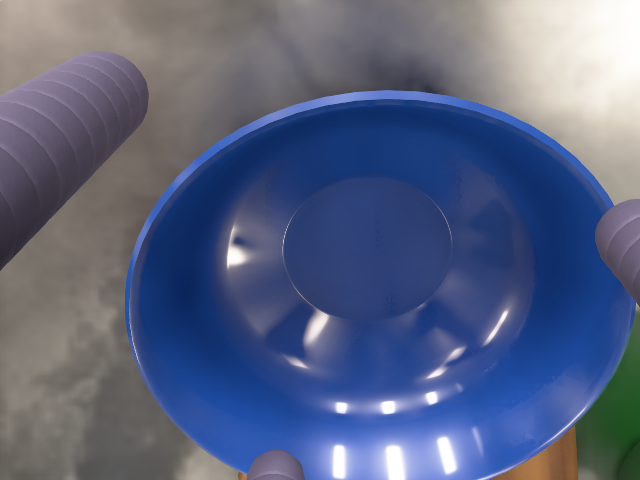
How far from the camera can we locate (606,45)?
20.8 centimetres

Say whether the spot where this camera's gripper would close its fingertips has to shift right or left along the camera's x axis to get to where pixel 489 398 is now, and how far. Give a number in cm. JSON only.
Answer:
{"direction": "right", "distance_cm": 6.7}

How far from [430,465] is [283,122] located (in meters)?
0.160

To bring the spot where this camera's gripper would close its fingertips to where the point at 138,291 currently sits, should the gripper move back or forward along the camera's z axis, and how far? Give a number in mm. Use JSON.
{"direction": "forward", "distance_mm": 46}

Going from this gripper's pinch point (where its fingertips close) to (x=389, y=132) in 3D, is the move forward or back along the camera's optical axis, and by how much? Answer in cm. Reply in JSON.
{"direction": "forward", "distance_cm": 6.6}

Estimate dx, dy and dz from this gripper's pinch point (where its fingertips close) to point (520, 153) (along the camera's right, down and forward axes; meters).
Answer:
(0.060, -0.037, 0.043)

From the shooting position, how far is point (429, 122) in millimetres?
198

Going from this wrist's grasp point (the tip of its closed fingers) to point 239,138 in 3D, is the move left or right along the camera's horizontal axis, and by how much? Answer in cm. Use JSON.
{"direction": "left", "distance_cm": 2.7}

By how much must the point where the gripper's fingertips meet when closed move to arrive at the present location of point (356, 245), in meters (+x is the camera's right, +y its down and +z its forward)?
(0.011, -0.007, 0.102)

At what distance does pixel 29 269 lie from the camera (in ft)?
0.854

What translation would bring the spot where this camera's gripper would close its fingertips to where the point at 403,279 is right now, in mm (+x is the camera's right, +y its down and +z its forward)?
(32, 8, 110)

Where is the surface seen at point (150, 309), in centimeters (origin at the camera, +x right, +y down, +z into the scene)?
(-5.9, 2.4, 19.9)

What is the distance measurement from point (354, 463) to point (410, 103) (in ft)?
0.524

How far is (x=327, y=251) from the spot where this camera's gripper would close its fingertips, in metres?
0.104

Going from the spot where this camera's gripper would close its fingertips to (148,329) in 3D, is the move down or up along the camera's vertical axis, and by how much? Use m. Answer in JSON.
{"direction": "down", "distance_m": 0.022}

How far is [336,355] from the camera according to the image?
0.262m

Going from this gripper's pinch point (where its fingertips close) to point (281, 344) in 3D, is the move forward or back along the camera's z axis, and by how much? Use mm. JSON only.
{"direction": "forward", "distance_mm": 116}

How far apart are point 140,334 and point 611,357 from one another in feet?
0.531

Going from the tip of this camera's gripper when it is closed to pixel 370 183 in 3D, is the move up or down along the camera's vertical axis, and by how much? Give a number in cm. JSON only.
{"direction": "up", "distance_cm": 3.2}

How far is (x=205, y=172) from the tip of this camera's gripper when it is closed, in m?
0.058
